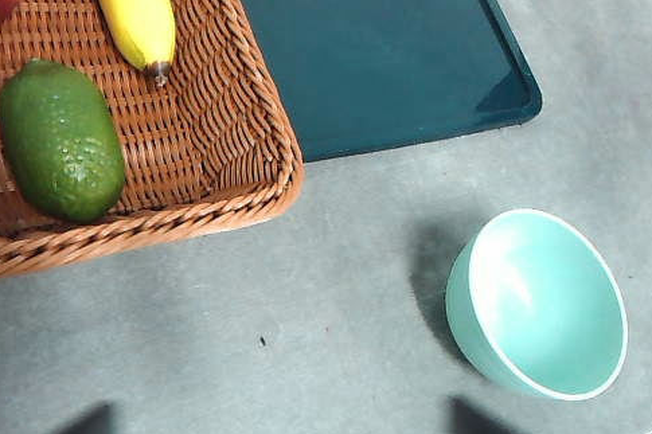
(1) How should the gripper move laterally to line up with the dark flat tray @ (383,53): to the right or to the left?
Solution: Right.
(2) Looking across the image horizontally, which side of the gripper fingers is the wicker basket @ (114,234) on?
Solution: Left.
(3) Which way sideways should the avocado @ (61,140) move so that it sits halfway across the photo horizontally?
Solution: Right.
(4) To get the dark flat tray @ (383,53) to the avocado @ (61,140), which way does it have to go in the frame: down or up?
Solution: Down.
(5) Relative to the avocado @ (61,140), is the dark flat tray @ (383,53) closer to or farther from the camera?
Solution: Farther.
(6) Picture-wise, does getting the wicker basket @ (114,234) to the dark flat tray @ (383,53) require moving it down or up?
Solution: Up.
